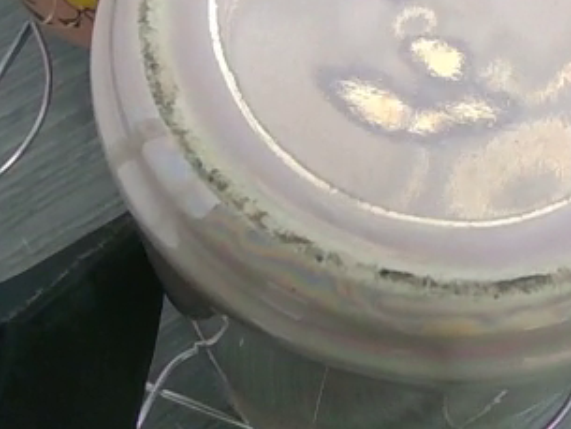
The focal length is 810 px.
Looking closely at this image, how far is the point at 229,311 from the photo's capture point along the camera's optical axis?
0.092 m

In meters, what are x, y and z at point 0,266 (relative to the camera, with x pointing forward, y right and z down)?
(0.255, -0.082, 0.015)

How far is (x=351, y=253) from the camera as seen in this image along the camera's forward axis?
82 mm

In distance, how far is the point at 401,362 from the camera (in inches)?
3.35

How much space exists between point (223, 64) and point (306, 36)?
1.0 cm

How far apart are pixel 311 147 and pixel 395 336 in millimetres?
22

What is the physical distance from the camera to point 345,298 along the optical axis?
83 millimetres

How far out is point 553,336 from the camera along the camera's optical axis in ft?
0.271

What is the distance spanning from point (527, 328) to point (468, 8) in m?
0.038

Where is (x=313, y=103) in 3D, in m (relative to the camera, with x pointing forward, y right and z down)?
(0.089, 0.003, -0.012)

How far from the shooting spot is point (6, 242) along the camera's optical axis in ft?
0.846

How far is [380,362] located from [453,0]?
43 mm

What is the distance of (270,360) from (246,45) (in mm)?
39

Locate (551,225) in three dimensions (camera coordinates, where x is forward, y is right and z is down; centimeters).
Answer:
(8.3, 2.8, 0.1)

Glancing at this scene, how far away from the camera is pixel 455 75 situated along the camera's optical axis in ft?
0.296

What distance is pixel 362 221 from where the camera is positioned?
83mm

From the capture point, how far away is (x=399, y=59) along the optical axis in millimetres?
91
